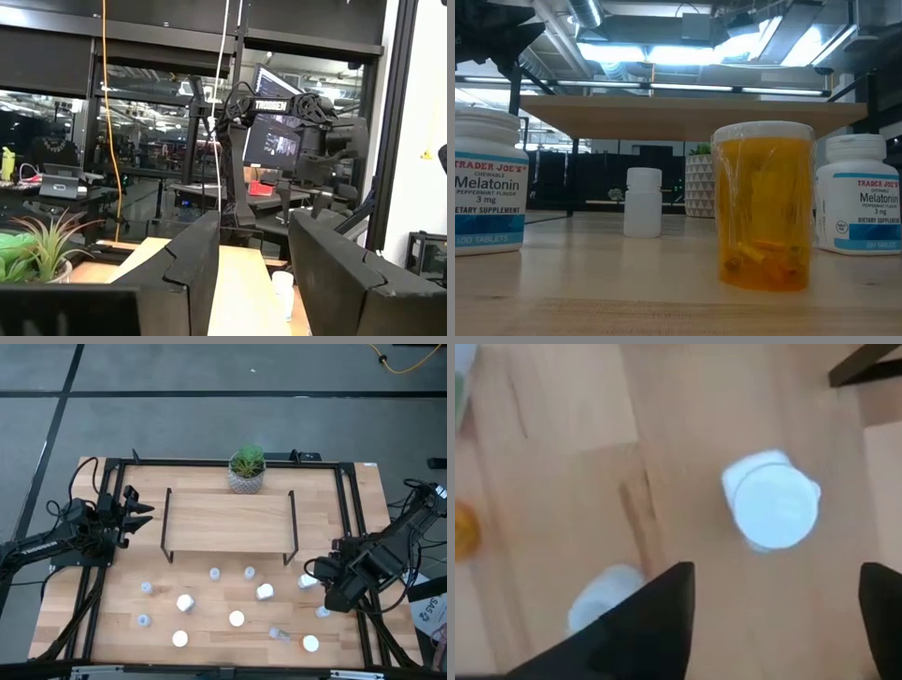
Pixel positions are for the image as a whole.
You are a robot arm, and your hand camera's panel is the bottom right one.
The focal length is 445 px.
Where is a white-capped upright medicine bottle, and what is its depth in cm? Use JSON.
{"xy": [773, 504], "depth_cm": 20.1}
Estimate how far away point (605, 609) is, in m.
0.22
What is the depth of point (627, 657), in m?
0.06
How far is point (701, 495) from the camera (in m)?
0.28
